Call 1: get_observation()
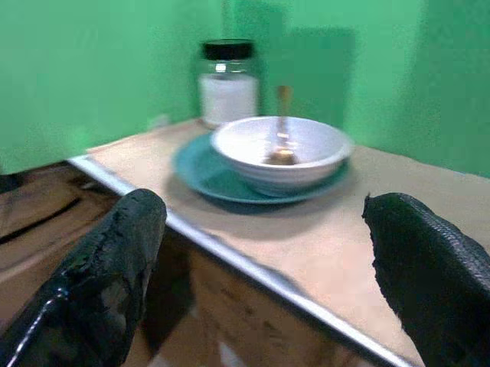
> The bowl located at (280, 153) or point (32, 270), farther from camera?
point (32, 270)
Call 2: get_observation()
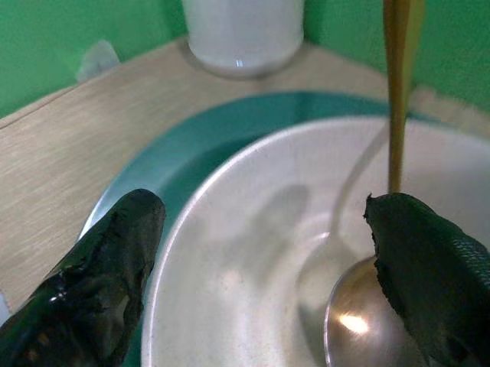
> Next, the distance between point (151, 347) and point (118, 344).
1.1 inches
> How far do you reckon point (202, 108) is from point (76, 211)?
4.7 inches
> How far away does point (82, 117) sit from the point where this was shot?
9.9 inches
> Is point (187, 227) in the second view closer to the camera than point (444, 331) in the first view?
no
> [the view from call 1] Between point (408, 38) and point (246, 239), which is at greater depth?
point (408, 38)
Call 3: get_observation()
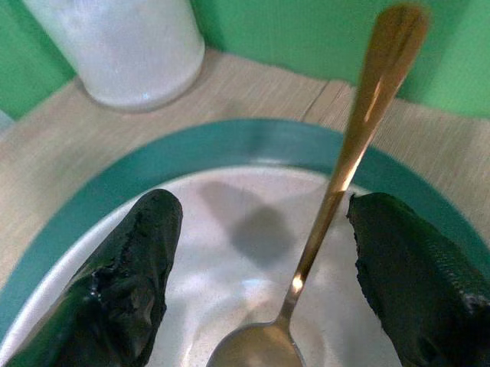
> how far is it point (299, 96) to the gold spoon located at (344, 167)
5.8 inches
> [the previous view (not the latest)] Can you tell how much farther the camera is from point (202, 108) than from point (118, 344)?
7.3 inches
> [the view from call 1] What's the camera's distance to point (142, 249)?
3.1 inches
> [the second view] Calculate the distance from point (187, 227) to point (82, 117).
7.4 inches
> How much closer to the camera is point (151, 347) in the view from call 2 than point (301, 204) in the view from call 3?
1.2 inches
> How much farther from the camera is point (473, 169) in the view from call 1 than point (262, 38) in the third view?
7.6 inches
